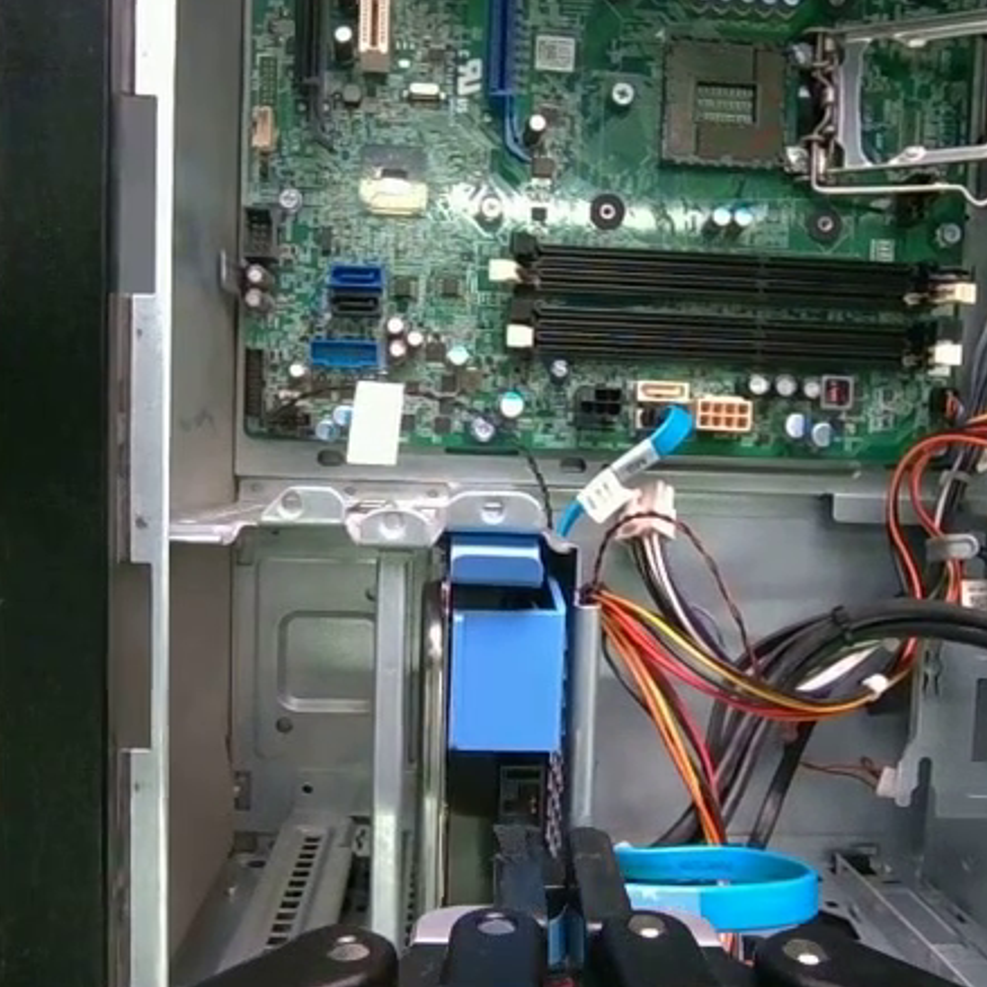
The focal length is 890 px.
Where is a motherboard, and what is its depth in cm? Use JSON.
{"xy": [535, 210], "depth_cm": 29.2}
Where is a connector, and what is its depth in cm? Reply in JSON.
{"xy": [715, 413], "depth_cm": 29.3}
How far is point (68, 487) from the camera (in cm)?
14.1
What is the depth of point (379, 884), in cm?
16.8
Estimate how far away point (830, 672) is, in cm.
28.0
